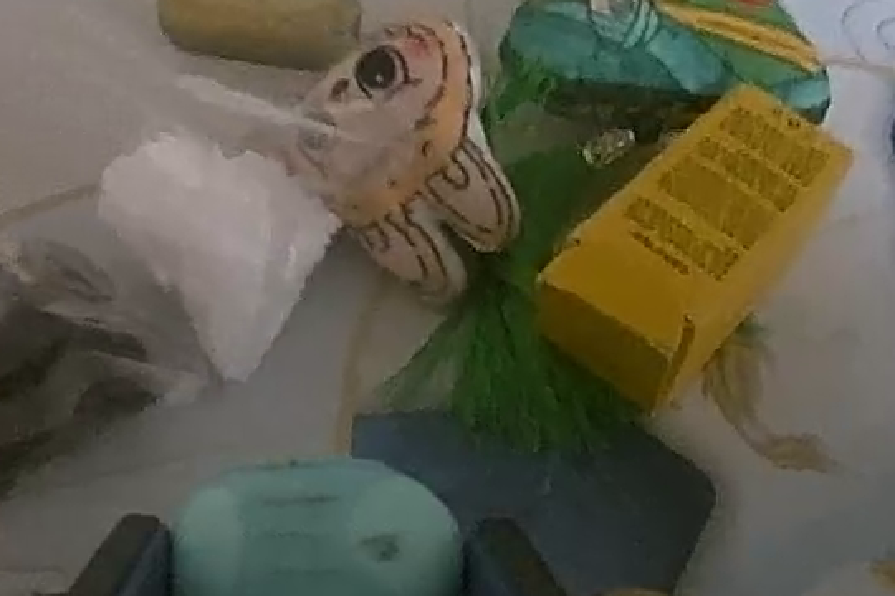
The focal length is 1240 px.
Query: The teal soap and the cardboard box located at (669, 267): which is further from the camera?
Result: the cardboard box
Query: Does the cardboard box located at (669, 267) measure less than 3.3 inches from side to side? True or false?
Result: true
